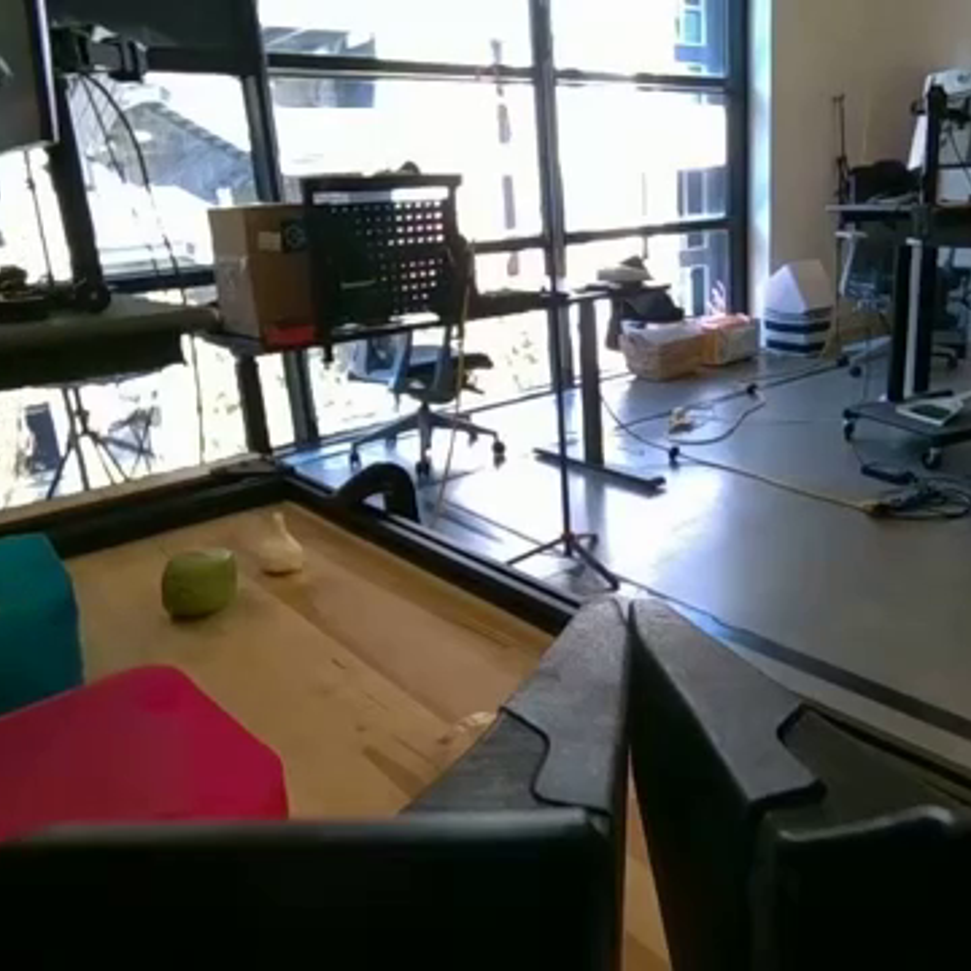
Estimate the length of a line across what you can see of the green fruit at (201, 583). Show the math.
True size ≈ 4.5 cm
Edges: (163, 583), (236, 583)
Size in the image = 236 - 163 = 73 px
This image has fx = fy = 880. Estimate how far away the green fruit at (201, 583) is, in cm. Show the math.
Depth = focal length × true size / size in the image = 880 × 4.5 / 73 = 54.2 cm
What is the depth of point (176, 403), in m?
3.05
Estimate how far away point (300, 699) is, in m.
0.47
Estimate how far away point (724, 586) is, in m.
2.54
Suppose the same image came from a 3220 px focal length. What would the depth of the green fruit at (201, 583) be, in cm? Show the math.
Depth = focal length × true size / size in the image = 3220 × 4.5 / 73 = 198.5 cm
